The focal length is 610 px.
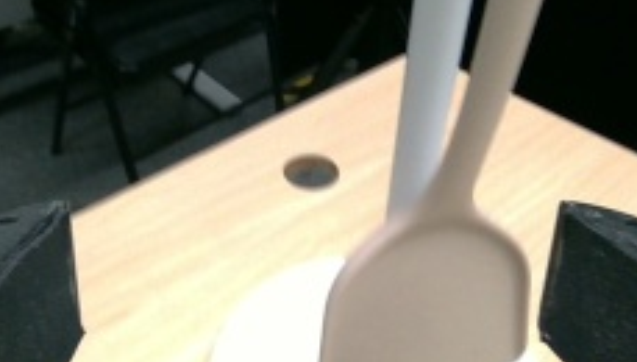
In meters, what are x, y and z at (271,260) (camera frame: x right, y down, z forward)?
(-0.037, 0.062, 0.460)

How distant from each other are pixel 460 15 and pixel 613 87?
135.2 cm

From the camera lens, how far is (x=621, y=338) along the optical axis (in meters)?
0.089

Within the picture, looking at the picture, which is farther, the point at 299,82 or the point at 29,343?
the point at 299,82

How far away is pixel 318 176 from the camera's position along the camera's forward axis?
0.546 meters

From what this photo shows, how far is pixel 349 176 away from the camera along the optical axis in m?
0.546

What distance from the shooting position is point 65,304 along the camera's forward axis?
0.095 m

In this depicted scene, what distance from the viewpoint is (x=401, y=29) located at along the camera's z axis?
1.600 m

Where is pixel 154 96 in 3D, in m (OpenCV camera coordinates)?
(-0.488, -0.248, 1.780)

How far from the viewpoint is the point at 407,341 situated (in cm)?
25.6

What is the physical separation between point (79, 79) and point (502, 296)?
172.2cm

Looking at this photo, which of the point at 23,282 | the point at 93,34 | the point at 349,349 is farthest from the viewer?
the point at 93,34

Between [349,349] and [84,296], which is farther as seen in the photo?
[84,296]

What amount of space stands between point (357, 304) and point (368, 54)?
58.83 inches

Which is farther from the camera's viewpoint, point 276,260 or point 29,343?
point 276,260

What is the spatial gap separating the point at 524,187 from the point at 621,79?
997mm

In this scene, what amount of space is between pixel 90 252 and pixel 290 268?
0.157 meters

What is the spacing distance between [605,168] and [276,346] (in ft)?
1.196

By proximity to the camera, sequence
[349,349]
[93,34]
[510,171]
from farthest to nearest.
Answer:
1. [93,34]
2. [510,171]
3. [349,349]

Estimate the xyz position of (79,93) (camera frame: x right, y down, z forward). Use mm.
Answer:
(-684, -248, 1699)

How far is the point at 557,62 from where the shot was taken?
1.499 metres

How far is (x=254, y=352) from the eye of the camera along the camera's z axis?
0.382m

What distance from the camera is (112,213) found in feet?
1.615
